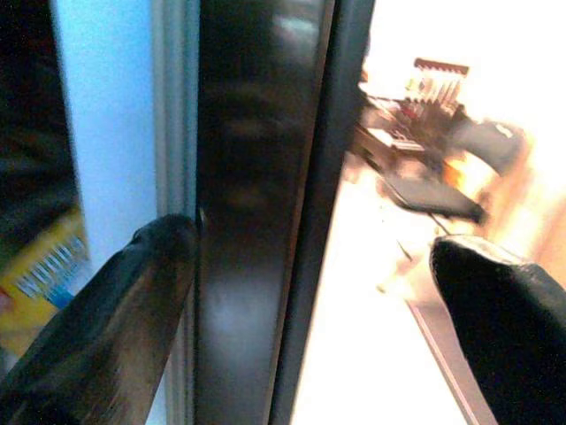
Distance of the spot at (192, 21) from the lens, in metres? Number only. 0.078
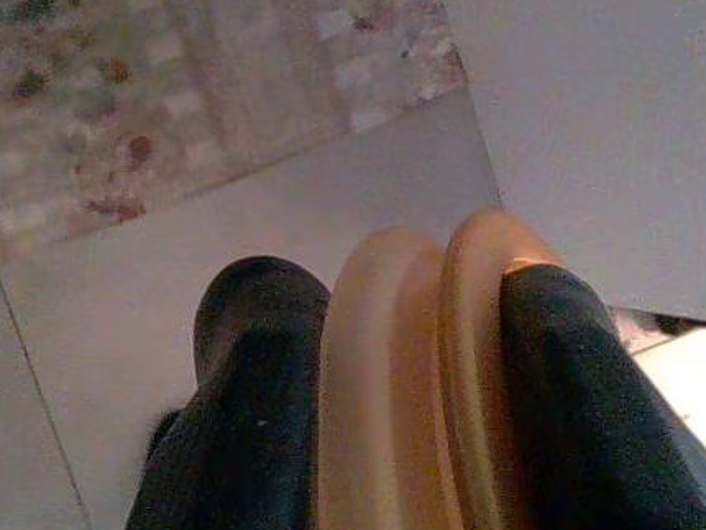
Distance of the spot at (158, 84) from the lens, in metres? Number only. 0.631
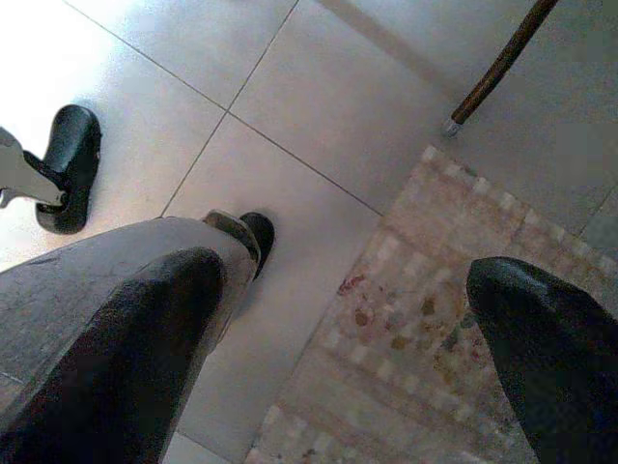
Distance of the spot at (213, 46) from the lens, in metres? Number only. 0.569
